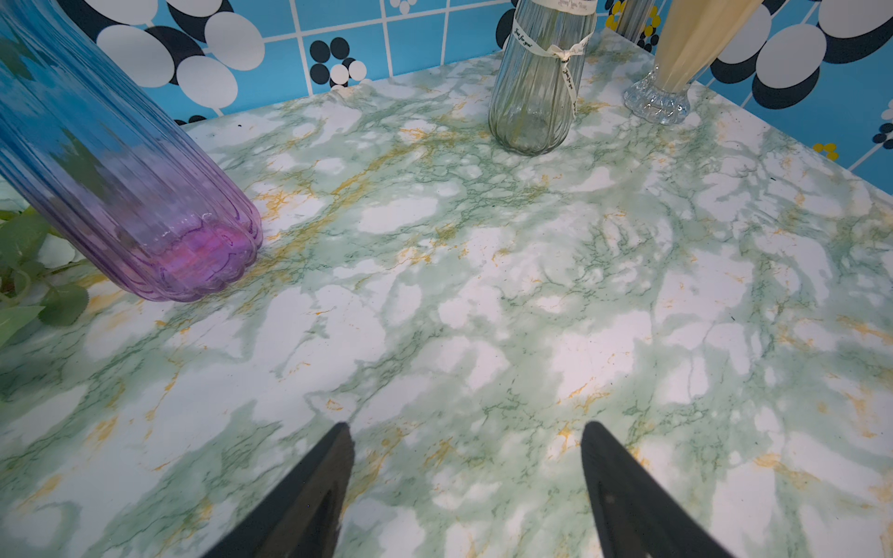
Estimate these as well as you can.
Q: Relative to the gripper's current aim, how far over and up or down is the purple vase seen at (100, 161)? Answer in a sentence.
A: It needs 0.209 meters left and 0.055 meters up.
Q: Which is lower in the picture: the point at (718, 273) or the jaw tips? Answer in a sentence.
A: The jaw tips are lower in the picture.
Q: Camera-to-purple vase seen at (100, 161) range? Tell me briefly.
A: About 0.180 meters from the camera.
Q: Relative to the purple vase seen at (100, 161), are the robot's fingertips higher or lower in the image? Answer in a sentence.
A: In the image, the robot's fingertips appear lower than the purple vase seen at (100, 161).
